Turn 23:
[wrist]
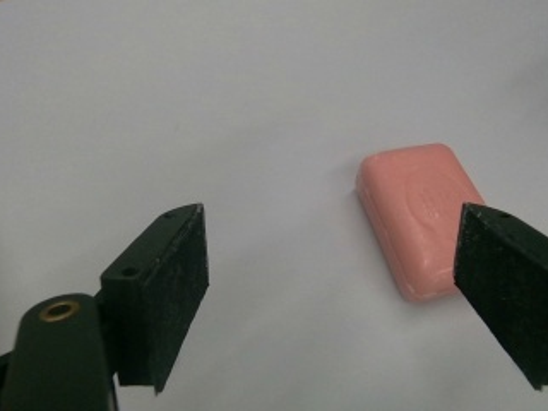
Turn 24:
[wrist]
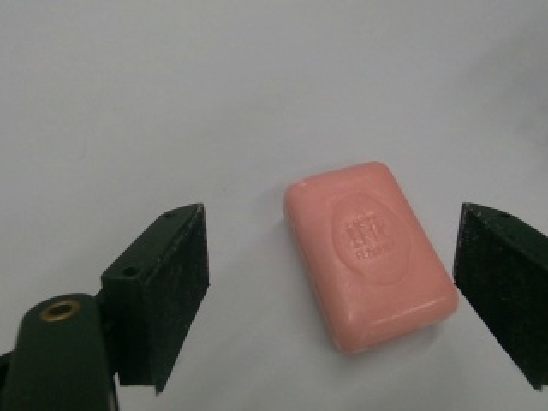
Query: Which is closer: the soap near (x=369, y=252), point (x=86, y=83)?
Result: the soap near (x=369, y=252)
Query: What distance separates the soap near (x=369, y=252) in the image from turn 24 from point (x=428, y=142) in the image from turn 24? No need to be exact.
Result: about 100 mm
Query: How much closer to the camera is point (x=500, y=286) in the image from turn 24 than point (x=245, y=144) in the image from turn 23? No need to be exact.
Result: 148 mm
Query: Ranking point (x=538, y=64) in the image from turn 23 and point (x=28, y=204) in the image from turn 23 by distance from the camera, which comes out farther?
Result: point (x=538, y=64) in the image from turn 23
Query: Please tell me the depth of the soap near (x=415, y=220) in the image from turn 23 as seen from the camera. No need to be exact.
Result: about 169 mm
